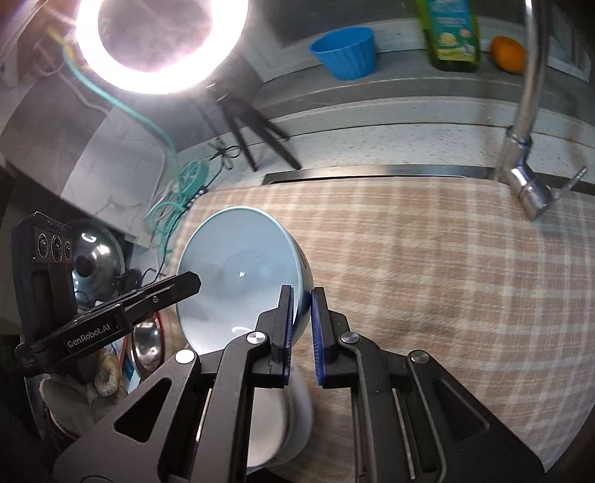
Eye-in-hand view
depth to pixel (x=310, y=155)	39.8 cm
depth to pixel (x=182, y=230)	43.6 cm
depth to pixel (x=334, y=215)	28.9 cm
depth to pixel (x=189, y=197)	53.5 cm
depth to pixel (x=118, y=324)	9.6 cm
